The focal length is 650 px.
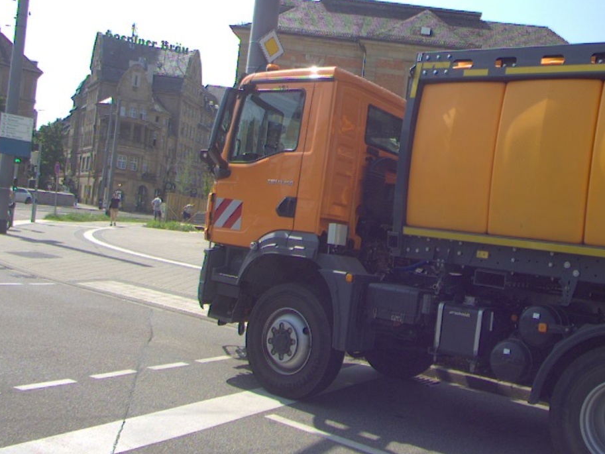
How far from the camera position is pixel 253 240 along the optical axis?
6.45 m

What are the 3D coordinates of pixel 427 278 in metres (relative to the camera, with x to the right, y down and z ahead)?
(1.35, 0.54, 6.94)

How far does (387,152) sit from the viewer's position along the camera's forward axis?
6.65 m

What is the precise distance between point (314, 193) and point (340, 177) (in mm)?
312

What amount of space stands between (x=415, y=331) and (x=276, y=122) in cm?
245

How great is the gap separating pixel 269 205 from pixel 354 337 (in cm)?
155

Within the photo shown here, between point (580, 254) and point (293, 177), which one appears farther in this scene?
point (293, 177)

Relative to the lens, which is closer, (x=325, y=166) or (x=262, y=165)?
(x=325, y=166)

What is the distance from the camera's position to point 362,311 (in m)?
5.60

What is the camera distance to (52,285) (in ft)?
41.7

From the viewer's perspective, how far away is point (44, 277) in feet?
45.6

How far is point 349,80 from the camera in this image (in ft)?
20.2

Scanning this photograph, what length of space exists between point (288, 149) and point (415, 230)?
1657 millimetres

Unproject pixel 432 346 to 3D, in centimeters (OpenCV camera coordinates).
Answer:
(148, 130, 728)

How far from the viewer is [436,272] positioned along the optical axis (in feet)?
23.4

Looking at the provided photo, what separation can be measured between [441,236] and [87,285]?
373 inches

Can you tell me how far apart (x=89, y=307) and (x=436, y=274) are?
580 centimetres

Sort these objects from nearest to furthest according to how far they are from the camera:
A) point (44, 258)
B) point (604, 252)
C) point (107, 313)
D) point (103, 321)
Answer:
1. point (604, 252)
2. point (103, 321)
3. point (107, 313)
4. point (44, 258)

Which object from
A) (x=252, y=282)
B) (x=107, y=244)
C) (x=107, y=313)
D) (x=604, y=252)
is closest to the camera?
(x=604, y=252)

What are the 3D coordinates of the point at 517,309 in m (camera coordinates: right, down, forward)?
(1.70, 0.63, 4.98)

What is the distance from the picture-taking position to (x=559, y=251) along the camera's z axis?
4461 millimetres

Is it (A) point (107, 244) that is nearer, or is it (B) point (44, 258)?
(B) point (44, 258)

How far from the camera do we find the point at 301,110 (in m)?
6.09
